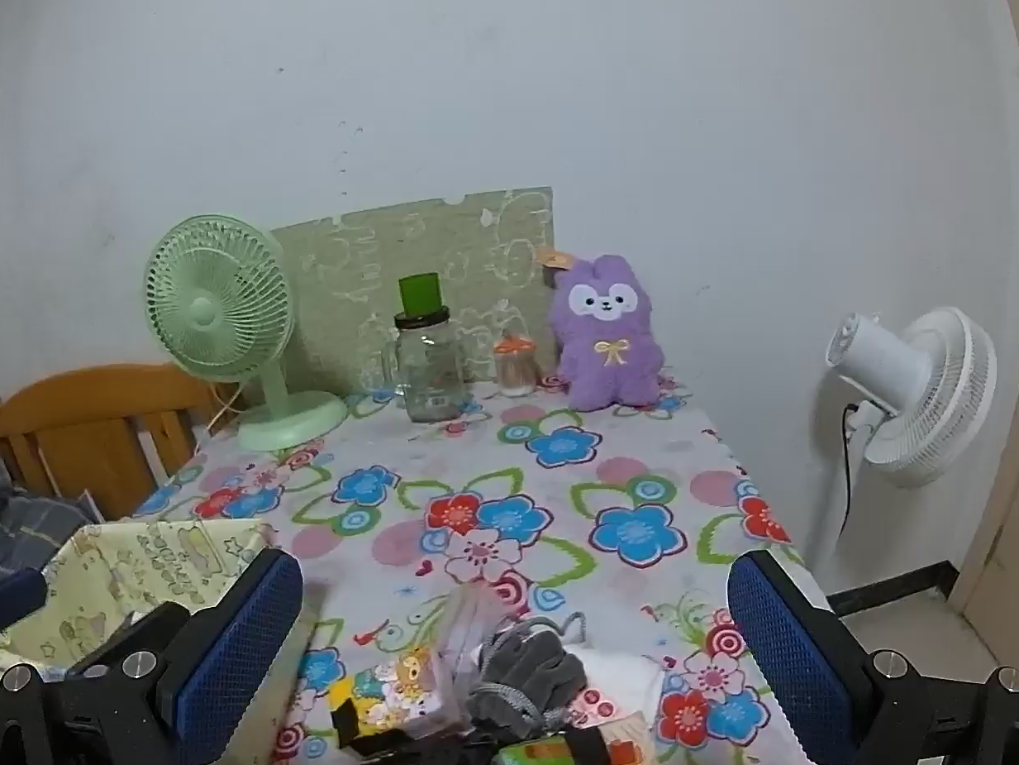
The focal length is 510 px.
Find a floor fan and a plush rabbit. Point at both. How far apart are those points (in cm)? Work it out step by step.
Floor fan: at (219, 302), depth ≈ 51.6 cm
Plush rabbit: at (600, 305), depth ≈ 65.0 cm
Difference in the image plane ≈ 45.8 cm
Depth difference = 65.0 - 51.6 = 13.4 cm
Distance = √(difference in the image plane² + depth difference²) = √(45.8² + 13.4²) = 47.7 cm
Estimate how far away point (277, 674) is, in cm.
26.3
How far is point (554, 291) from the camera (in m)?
0.69
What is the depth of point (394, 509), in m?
0.48
